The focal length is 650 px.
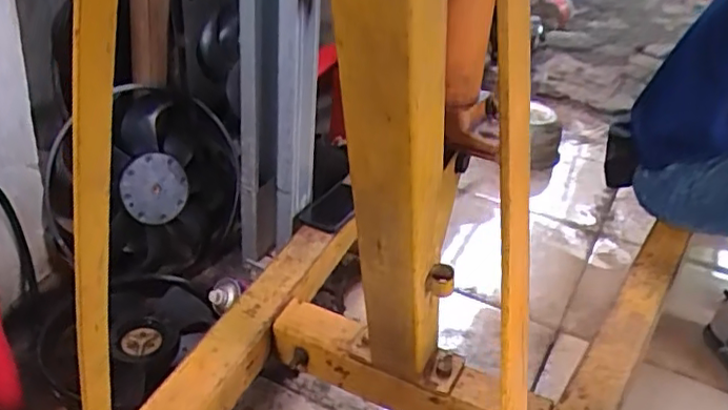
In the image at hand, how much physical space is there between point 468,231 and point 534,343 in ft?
1.257

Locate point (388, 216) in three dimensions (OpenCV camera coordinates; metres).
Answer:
(0.023, 0.010, 0.606)

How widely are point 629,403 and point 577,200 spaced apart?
0.587m

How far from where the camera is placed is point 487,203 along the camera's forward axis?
136.4 centimetres

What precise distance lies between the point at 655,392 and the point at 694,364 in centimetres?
14.3

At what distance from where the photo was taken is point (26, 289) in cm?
98.5

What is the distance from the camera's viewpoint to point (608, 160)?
115.5cm

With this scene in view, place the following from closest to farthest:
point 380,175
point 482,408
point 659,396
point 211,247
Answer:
point 380,175, point 482,408, point 659,396, point 211,247

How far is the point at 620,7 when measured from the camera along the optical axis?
1686 mm

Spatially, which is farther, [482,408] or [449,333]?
[449,333]

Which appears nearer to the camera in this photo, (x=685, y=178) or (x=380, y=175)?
(x=380, y=175)

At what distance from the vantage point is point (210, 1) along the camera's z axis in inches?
46.54

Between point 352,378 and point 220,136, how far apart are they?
493 millimetres

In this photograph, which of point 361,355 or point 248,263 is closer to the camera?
point 361,355

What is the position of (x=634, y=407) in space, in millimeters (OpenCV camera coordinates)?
(448, 335, 1074)

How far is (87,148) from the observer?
0.481 m

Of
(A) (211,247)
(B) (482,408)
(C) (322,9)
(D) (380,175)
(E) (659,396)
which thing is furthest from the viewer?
(A) (211,247)

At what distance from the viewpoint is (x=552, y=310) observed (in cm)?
121.7

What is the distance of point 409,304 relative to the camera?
69.7 cm

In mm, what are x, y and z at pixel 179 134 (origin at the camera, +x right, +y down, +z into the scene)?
(-312, -120, 1099)

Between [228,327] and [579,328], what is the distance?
0.647 m

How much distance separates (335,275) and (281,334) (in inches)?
12.04

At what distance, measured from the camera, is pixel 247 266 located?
1175 mm
